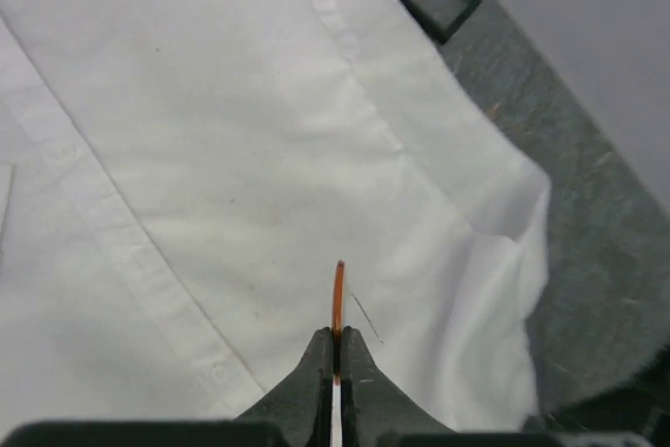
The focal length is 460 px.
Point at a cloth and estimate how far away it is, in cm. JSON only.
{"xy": [208, 152], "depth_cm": 32.6}
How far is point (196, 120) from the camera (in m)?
0.330
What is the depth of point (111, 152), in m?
0.306
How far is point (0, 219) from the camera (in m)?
0.276
